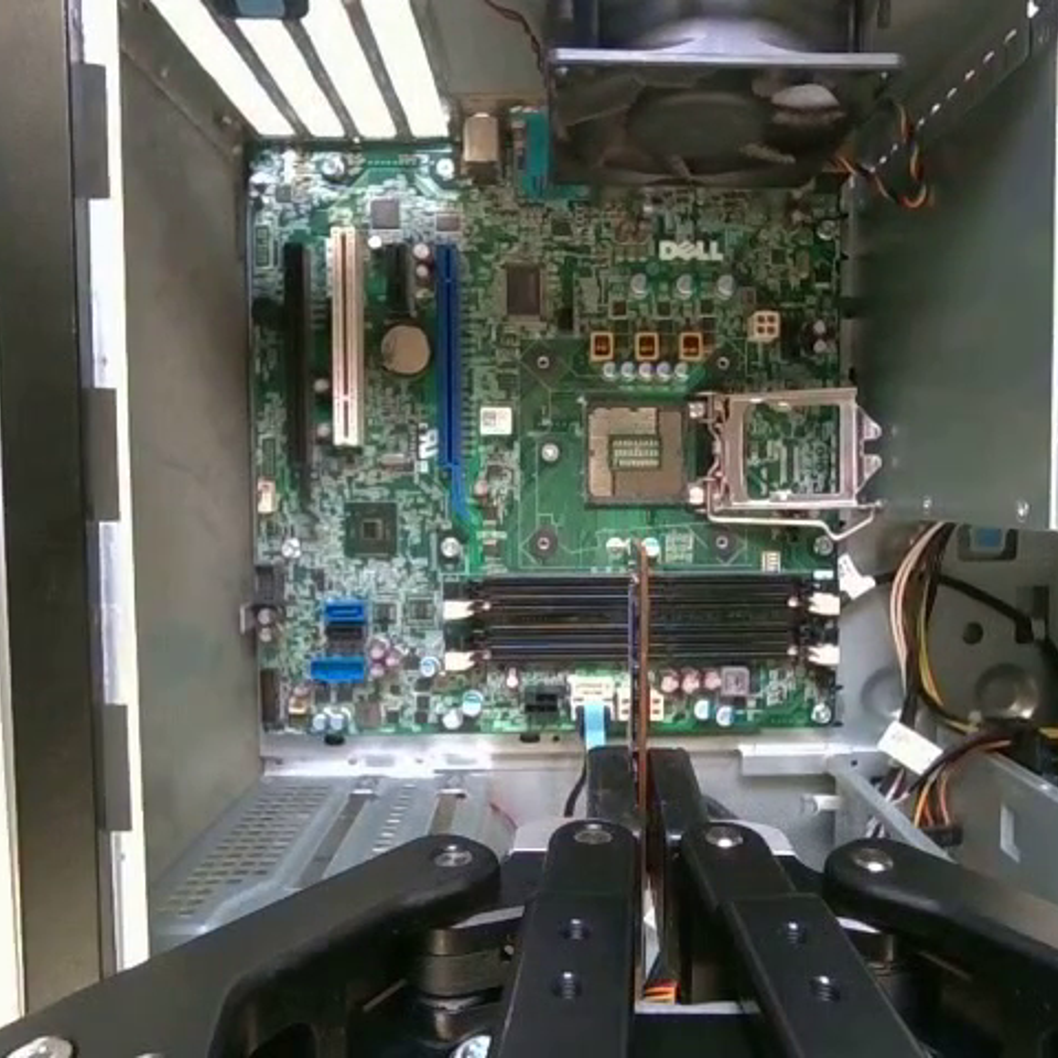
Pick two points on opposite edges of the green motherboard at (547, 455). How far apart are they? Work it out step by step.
True span ~ 23.1 cm
Opposite edges: (545, 177), (549, 730)
Apparent span = sqrt((549 - 545)**2 + (730 - 177)**2) = 553 px
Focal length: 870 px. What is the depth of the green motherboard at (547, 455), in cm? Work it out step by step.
Depth = focal length * true span / apparent span = 870 * 23.1 / 553 = 36.3 cm
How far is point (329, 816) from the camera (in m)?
0.333
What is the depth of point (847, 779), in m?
0.352
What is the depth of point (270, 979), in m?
0.086
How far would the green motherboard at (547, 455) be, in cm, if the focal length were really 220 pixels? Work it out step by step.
Depth = focal length * true span / apparent span = 220 * 23.1 / 553 = 9.2 cm
